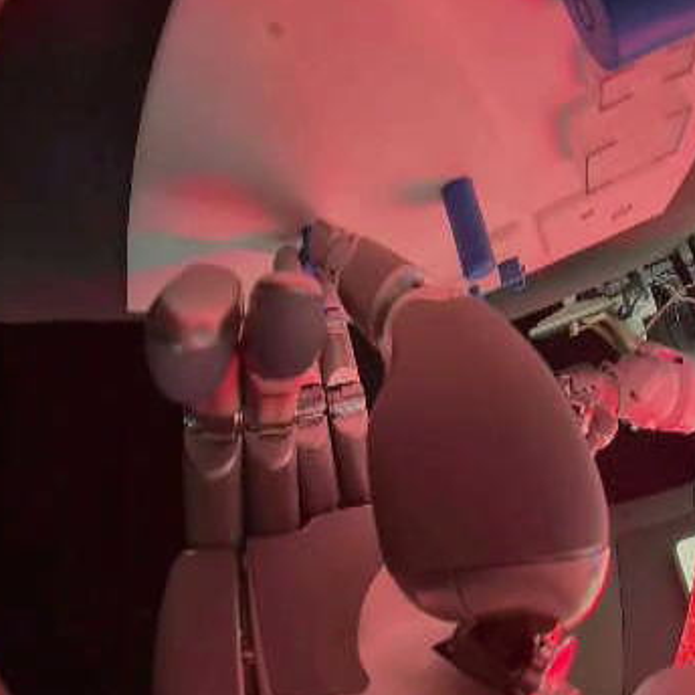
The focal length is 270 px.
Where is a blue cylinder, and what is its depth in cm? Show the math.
Pixel: (471, 235)
Edges: (456, 181), (482, 278)
Apparent size = sqrt((482 - 456)^2 + (278 - 181)^2) = 100 px
Physical size: about 4.0 cm
Distance = focal length * physical size / apparent size = 270 * 4.0 / 100 = 10.8 cm
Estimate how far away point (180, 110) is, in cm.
5.4
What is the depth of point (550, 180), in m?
0.143
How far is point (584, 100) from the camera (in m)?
0.086
